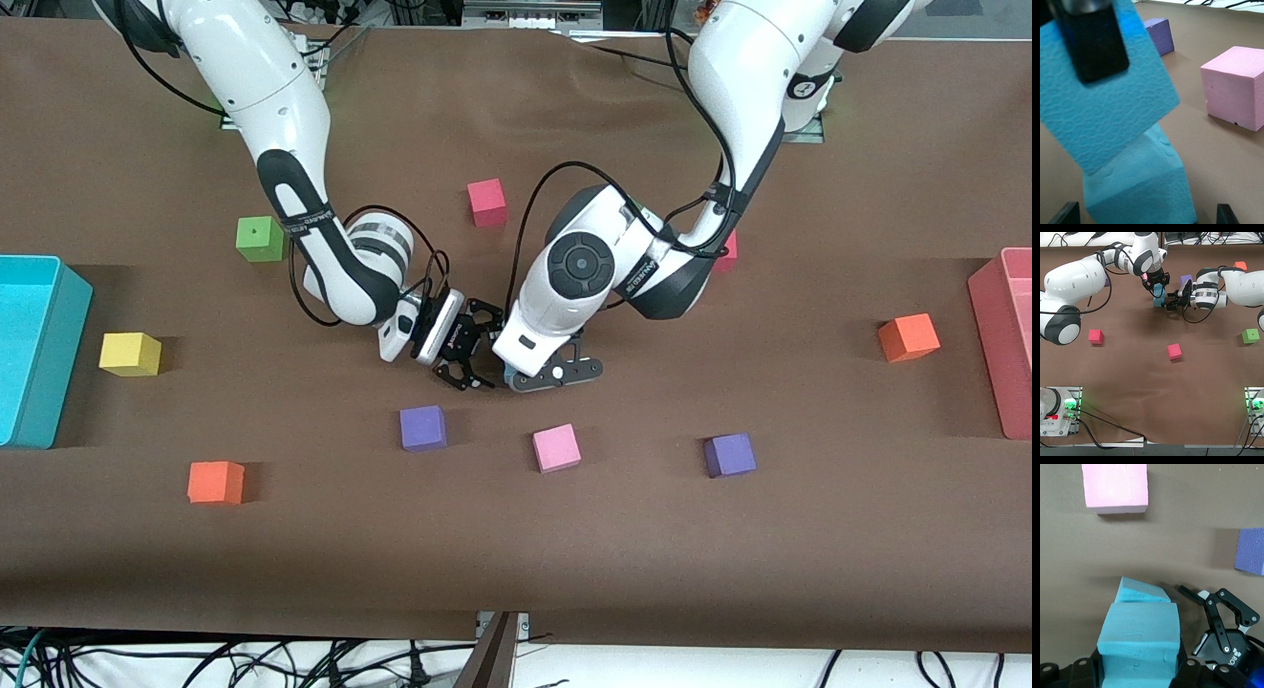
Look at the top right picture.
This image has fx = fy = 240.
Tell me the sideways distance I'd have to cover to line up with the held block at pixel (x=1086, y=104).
left: 2.7 cm
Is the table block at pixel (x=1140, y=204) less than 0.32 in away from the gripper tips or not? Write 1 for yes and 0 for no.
0
